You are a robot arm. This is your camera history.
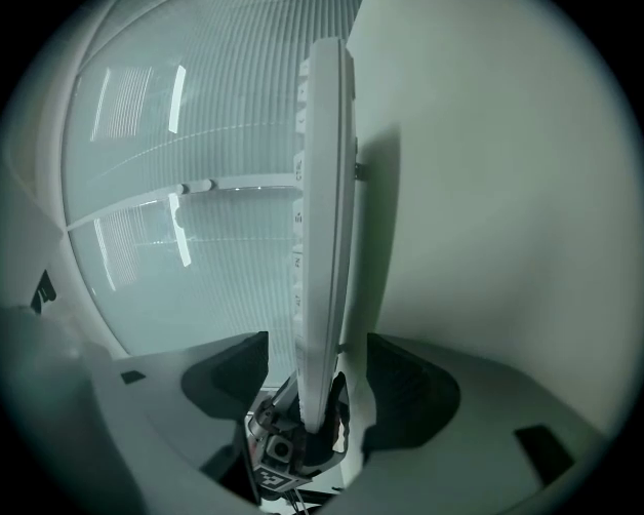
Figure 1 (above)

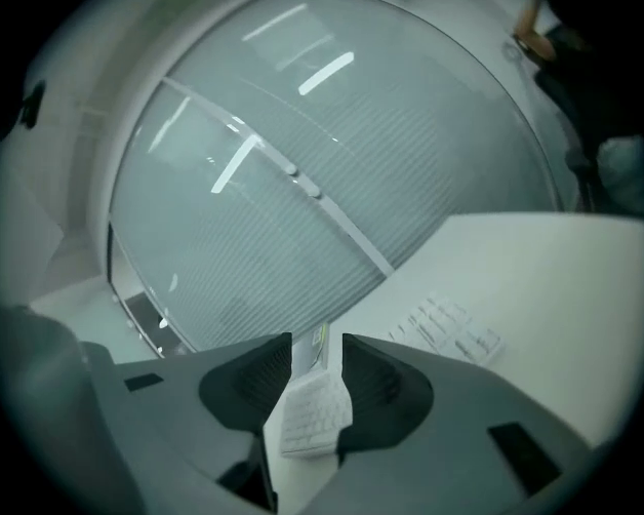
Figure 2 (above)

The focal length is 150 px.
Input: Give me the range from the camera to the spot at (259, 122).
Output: 37.3 cm
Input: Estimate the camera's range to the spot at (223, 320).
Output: 54.8 cm
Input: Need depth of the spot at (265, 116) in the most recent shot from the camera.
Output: 36.7 cm
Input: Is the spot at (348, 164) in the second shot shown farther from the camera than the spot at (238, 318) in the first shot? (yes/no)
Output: no
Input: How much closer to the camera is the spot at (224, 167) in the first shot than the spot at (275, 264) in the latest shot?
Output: 13.9 cm
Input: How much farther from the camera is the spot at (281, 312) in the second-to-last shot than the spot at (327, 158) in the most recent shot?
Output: 14.5 cm
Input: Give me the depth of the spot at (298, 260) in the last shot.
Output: 46.6 cm
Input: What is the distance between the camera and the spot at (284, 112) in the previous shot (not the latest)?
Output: 29.2 cm
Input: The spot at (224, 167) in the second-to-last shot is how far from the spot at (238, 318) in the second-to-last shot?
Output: 50.9 cm
